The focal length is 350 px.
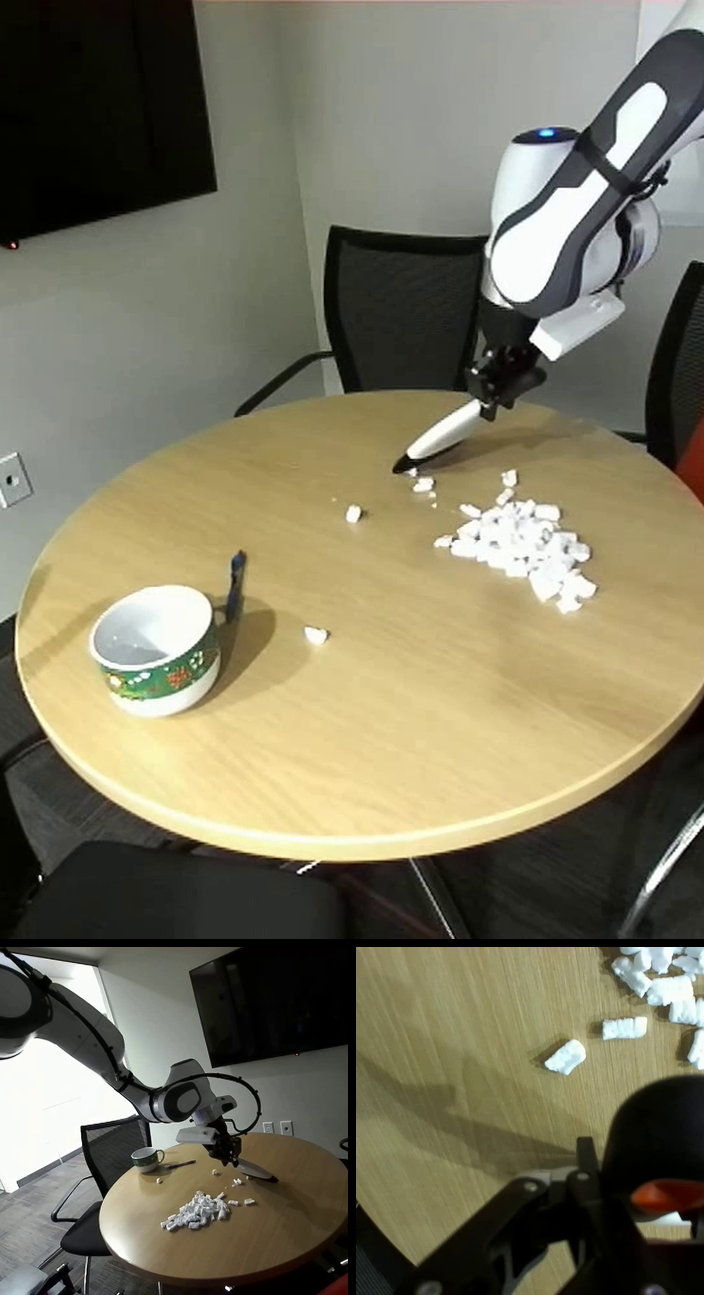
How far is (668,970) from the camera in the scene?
0.771ft

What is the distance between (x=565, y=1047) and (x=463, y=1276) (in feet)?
0.703

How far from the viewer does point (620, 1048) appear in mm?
270

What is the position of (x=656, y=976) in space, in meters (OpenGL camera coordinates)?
(0.088, 0.100, -0.240)

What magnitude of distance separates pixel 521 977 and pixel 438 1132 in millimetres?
161

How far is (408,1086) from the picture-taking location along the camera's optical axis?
314mm

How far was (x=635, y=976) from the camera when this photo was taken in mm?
233

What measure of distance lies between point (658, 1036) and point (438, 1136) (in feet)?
0.700

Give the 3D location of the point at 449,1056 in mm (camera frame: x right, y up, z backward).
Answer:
(-64, 52, -294)

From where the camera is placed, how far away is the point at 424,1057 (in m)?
0.298

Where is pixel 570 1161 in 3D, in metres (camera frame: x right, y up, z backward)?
(0.038, -0.038, -0.333)

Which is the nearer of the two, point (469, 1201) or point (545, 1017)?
point (545, 1017)

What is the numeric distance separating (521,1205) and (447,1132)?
9.40 inches

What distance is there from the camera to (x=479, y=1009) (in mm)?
270

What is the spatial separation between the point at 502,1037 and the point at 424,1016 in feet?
0.200

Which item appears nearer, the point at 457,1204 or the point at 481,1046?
the point at 481,1046

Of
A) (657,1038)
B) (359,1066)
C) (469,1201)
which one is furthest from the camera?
(469,1201)

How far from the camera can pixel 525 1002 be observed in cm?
26.2

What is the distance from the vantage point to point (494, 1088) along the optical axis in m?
0.304

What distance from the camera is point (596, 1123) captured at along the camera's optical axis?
1.012ft

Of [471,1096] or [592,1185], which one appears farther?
[471,1096]

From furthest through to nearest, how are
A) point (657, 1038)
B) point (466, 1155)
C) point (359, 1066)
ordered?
point (466, 1155) → point (359, 1066) → point (657, 1038)
